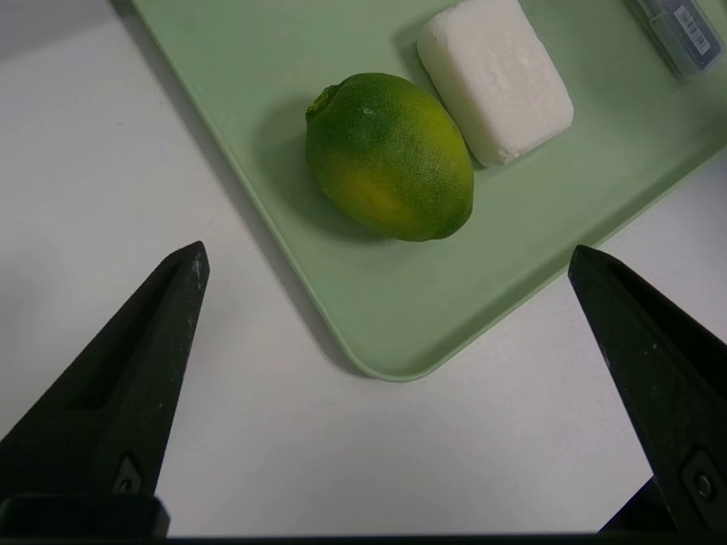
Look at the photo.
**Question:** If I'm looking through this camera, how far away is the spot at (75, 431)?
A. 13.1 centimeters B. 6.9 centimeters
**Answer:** B

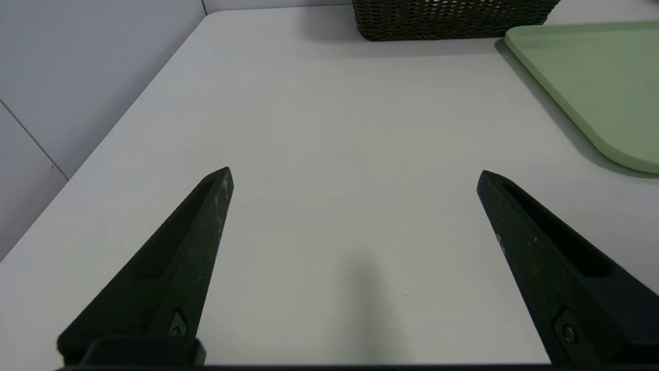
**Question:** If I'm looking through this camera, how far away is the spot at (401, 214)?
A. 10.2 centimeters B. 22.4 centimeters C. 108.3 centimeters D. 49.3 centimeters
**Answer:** B

